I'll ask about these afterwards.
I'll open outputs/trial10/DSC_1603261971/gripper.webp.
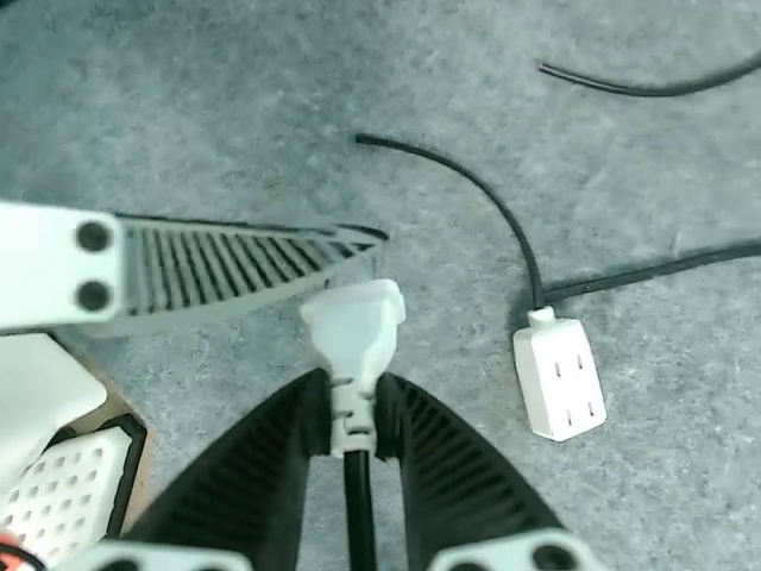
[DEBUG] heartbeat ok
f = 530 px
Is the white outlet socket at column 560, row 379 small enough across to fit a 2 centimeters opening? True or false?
False.

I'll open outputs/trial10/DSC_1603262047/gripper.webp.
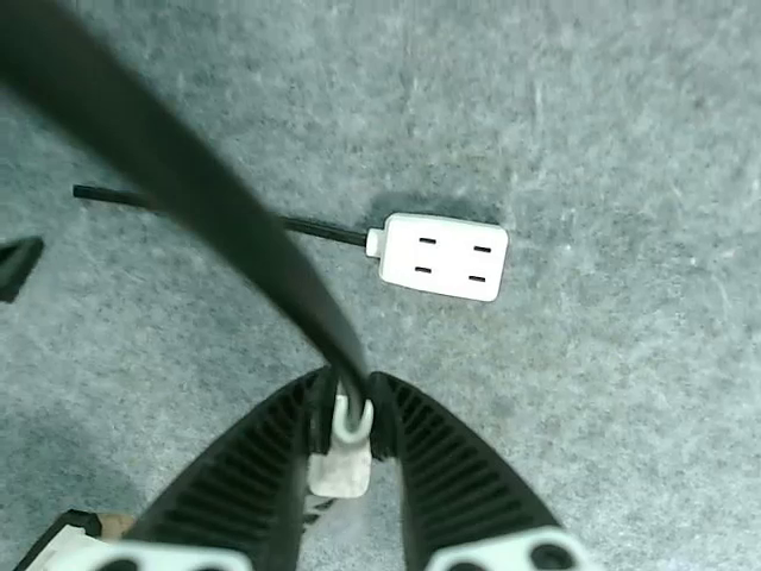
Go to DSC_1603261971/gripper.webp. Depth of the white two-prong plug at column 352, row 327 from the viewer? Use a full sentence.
Along the camera's viewing axis, the white two-prong plug at column 352, row 327 is 13.8 centimeters out.

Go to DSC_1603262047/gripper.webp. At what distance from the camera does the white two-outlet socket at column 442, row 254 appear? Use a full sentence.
From the lens, the white two-outlet socket at column 442, row 254 is about 21.2 centimeters away.

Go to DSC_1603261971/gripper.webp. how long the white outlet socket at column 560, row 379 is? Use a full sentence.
From one end to the other, the white outlet socket at column 560, row 379 is roughly 5.6 centimeters.

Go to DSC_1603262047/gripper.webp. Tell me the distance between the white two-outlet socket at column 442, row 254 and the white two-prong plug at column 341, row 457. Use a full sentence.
The white two-prong plug at column 341, row 457 lies at a distance from the white two-outlet socket at column 442, row 254 of about 11.0 centimeters.

